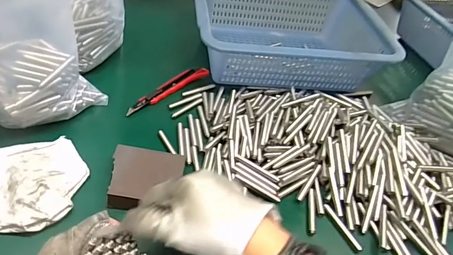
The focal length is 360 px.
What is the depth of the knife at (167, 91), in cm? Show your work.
Opposite edges: (125, 114), (208, 69)
Physical span across the line of sight ≈ 14.0 cm
Span in the image = sqrt((208 - 125)^2 + (114 - 69)^2) = 94 px
Depth = focal length * physical span / span in the image = 360 * 14.0 / 94 = 53.6 cm
